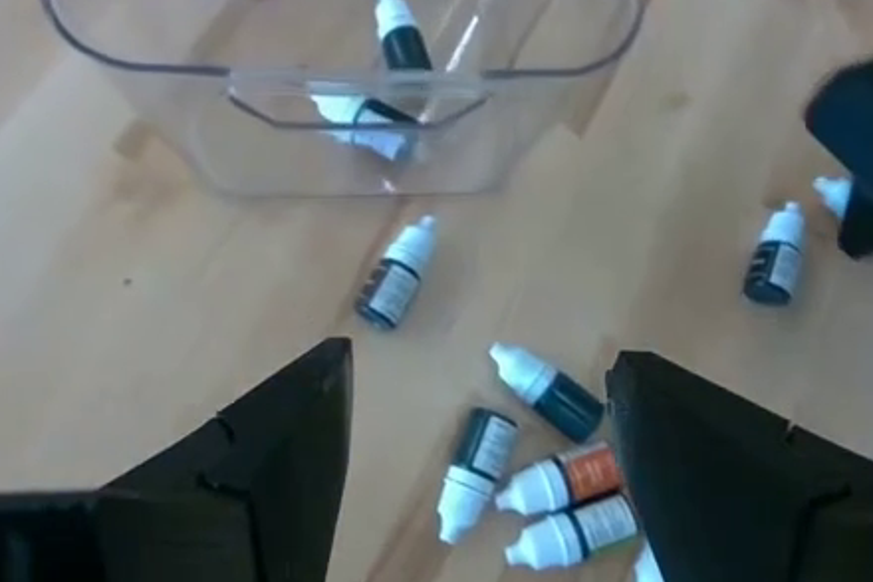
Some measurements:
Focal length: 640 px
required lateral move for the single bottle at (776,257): right
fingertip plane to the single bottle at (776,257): 17.3 cm
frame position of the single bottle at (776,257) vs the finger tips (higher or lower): higher
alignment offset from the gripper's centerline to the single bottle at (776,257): 14.4 cm right, 4.2 cm down
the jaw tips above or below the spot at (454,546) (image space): above
